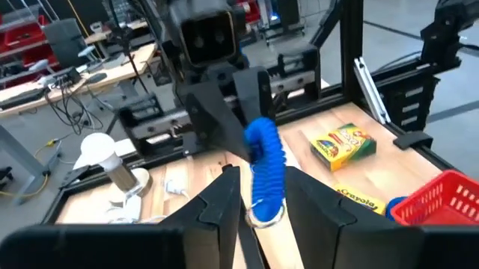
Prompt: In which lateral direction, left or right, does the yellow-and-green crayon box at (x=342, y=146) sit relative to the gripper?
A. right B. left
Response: A.

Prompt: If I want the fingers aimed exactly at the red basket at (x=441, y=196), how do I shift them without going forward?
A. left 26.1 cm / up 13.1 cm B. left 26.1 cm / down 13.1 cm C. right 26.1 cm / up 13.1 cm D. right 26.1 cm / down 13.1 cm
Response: D.

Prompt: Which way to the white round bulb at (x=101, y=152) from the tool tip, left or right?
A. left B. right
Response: A.

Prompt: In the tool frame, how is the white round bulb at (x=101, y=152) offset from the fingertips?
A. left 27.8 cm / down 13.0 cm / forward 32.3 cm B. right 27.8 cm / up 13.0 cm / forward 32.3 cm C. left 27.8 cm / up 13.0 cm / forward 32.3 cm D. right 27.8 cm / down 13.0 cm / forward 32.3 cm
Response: A.

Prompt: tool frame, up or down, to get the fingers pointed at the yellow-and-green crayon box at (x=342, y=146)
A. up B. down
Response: B.

